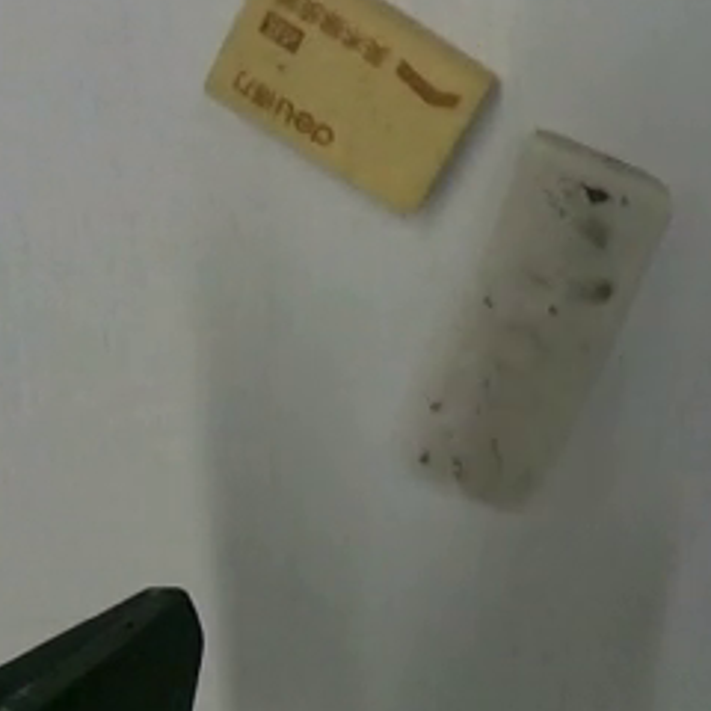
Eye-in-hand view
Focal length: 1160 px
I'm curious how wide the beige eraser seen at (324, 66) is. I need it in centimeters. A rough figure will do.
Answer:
2
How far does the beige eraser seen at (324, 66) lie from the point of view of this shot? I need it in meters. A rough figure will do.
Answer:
0.15
